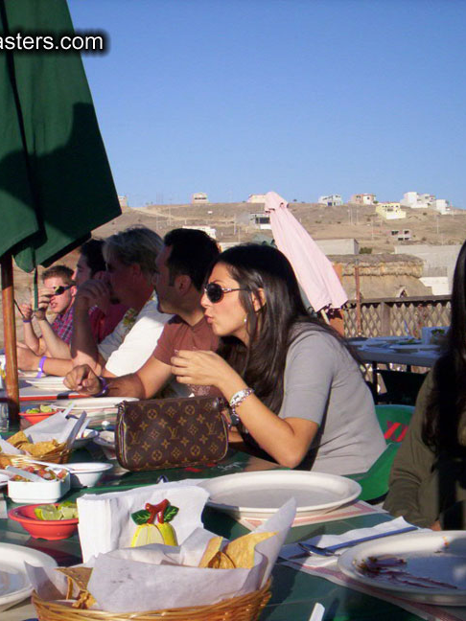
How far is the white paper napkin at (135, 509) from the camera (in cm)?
129.8
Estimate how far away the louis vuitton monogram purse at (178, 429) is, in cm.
233.2
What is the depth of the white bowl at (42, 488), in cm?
191.8
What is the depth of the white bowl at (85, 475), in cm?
211.3
